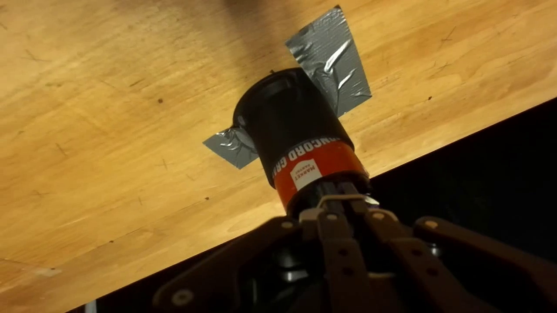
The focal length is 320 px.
### Which would the camera see as farther away: the surface at column 327, row 167 or the surface at column 31, row 249? Tell me briefly.
The more distant is the surface at column 31, row 249.

### From the camera, how far is the surface at column 217, row 155 in cm? A rough figure will do. Tell me briefly.
Looks like 33cm.

### Which of the surface at column 283, row 162 and the surface at column 221, row 174 is at the greater distance from the camera? Tell me briefly.
The surface at column 221, row 174 is more distant.

### Which one is less deep in the scene, the surface at column 139, row 232 or the surface at column 291, row 34? Tell me briefly.
It's the surface at column 291, row 34.

### how far the surface at column 291, row 34 from the surface at column 217, row 155
(Unit: cm) A rough figure will do. Tell me briefly.
15cm

